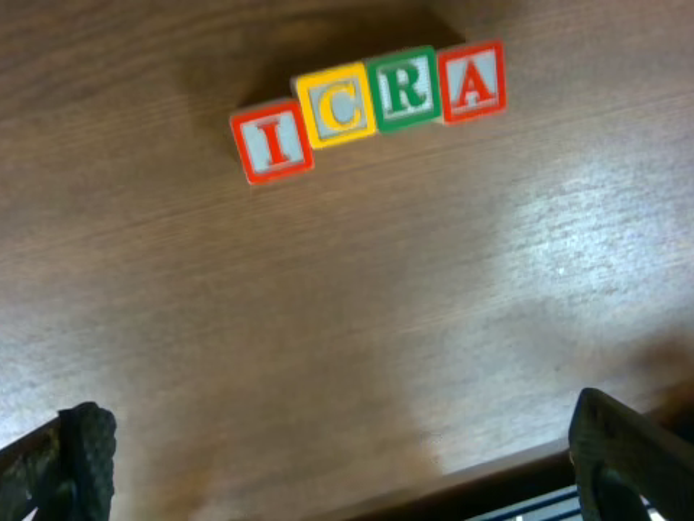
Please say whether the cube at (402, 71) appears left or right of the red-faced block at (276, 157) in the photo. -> right
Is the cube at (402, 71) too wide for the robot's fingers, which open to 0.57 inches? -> yes
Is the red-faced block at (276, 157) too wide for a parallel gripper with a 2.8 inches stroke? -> no
